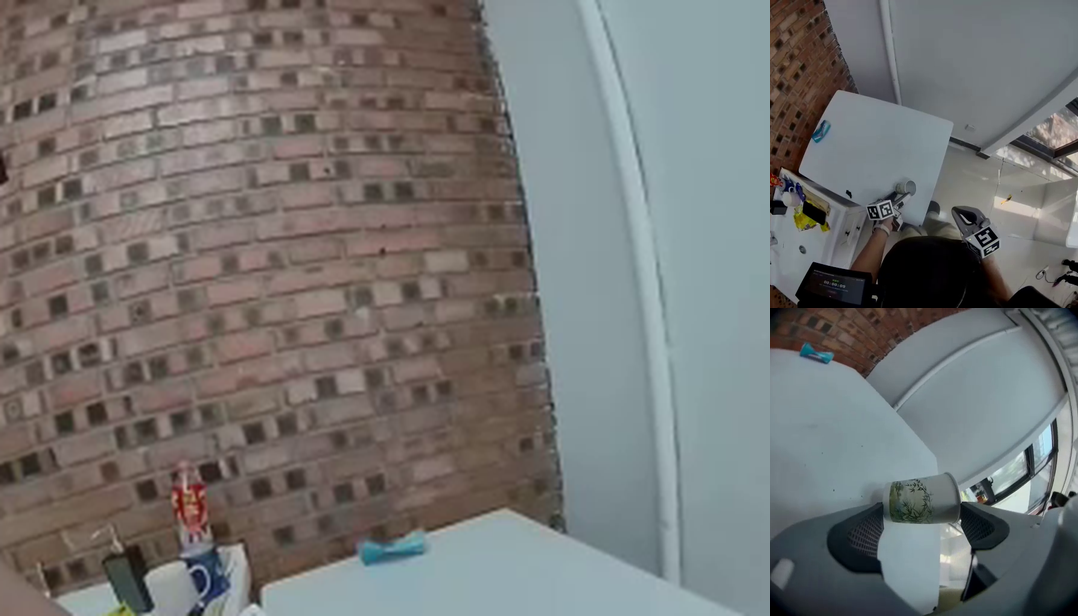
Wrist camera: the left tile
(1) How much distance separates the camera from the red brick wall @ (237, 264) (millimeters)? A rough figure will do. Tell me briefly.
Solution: I'd say 1002 millimeters.
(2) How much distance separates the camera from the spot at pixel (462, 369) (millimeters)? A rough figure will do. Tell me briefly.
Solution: I'd say 1069 millimeters.
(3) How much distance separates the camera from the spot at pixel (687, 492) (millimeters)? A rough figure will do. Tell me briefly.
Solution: I'd say 667 millimeters.
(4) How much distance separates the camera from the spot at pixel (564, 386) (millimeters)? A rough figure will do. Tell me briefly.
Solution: I'd say 1057 millimeters.
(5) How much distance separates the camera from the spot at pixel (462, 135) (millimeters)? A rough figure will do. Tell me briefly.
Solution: I'd say 1186 millimeters.
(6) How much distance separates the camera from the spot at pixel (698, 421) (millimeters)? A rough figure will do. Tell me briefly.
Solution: I'd say 655 millimeters.
